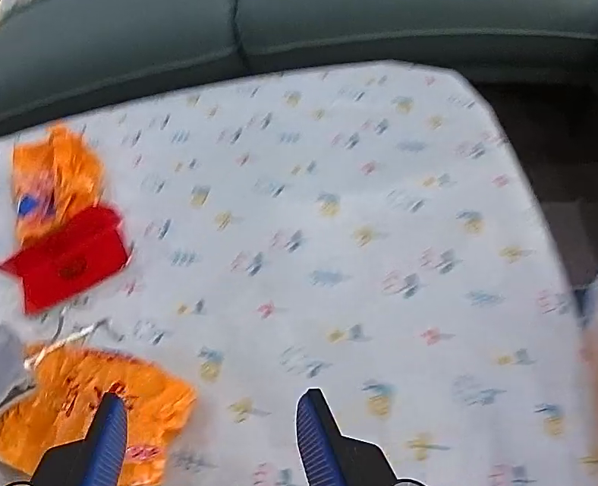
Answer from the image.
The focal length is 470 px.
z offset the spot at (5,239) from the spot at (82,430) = 14.0 centimeters.
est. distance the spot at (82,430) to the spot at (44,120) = 77.6 centimeters.
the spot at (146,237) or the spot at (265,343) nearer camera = The spot at (265,343).
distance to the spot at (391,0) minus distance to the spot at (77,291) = 38.6 centimeters.
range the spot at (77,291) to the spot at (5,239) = 11.6 centimeters.
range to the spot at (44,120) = 79.8 centimeters.
